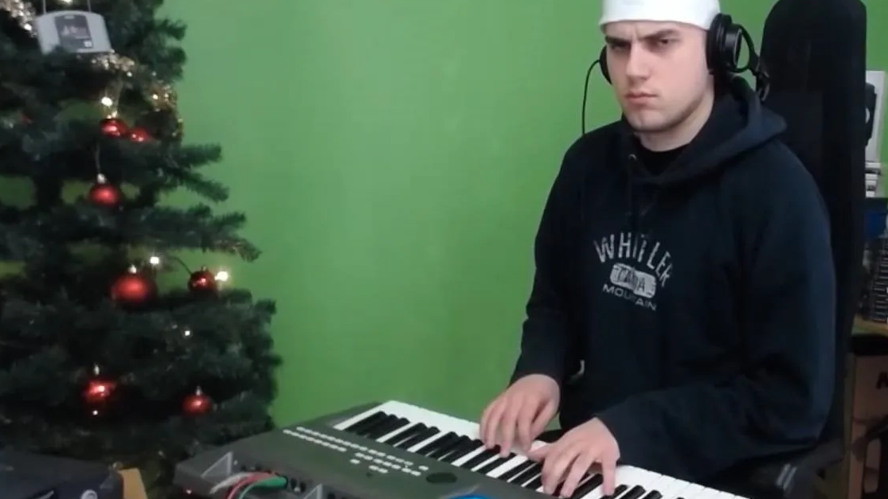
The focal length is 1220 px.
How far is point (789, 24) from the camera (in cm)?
198.5
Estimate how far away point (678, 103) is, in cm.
189.3
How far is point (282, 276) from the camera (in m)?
2.669
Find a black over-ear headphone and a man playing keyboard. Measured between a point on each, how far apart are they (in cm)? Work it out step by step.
Black over-ear headphone: pixel (714, 48), depth ≈ 191.9 cm
Man playing keyboard: pixel (670, 255), depth ≈ 190.2 cm
Difference across the image ≈ 33.2 cm
Depth difference = 191.9 - 190.2 = 1.7 cm
Straight-line distance = sqrt(difference across the image^2 + depth difference^2) = sqrt(33.2^2 + 1.7^2) = 33.2 cm
